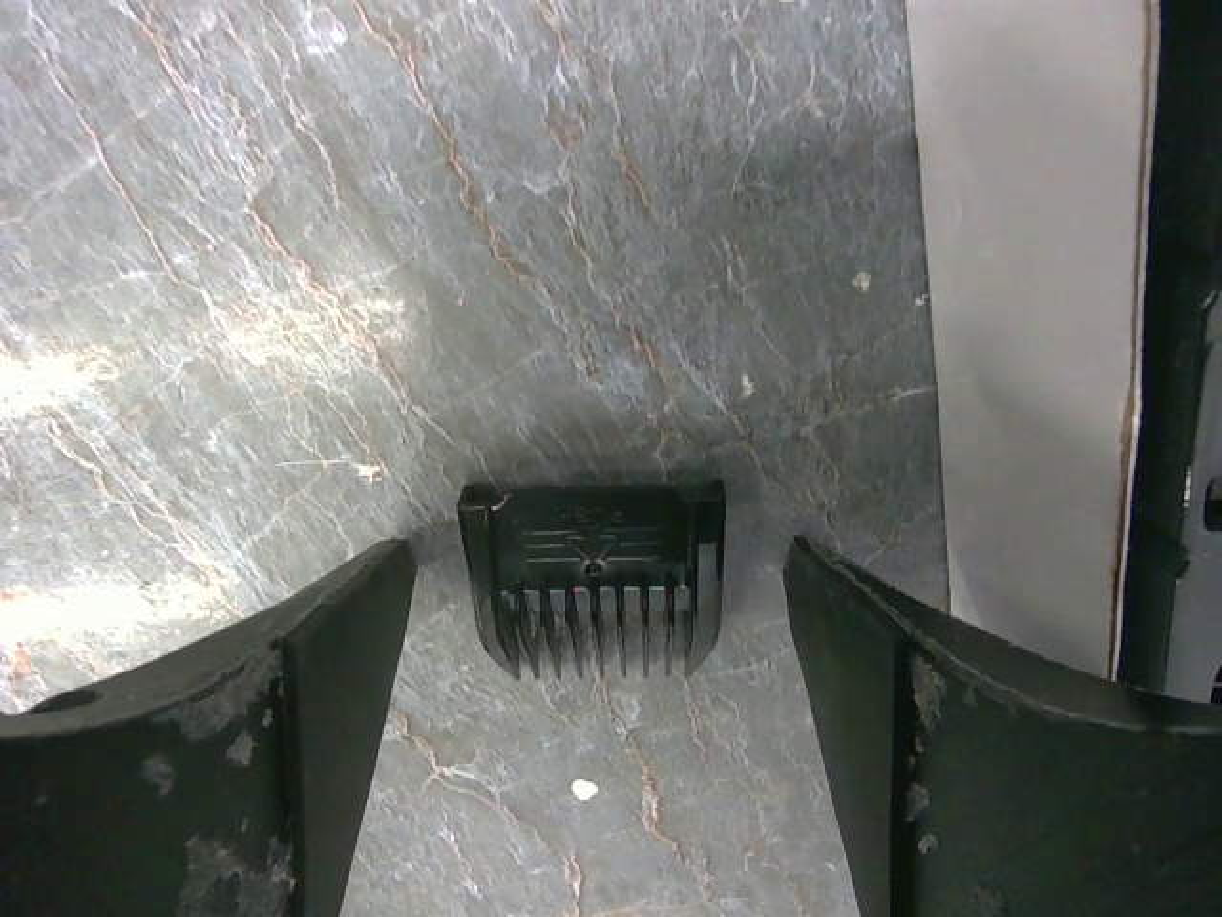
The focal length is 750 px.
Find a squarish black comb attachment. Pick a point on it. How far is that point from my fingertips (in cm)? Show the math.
Where the fingertips would meet: pixel (598, 564), depth ~ 14.9 cm
Squarish black comb attachment: pixel (592, 577), depth ~ 14.7 cm
Forward = object depth - fingertip depth = 14.7 - 14.9 = -0.2 cm
Right of the fingertips ~ -0.1 cm
Down from the fingertips ~ 0.2 cm
Distance = sqrt(forward**2 + right**2 + down**2) = sqrt((-0.2)**2 + (-0.1)**2 + 0.2**2) = 0.3 cm
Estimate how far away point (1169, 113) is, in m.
0.06
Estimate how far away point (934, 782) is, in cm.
8.8
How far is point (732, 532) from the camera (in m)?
0.15
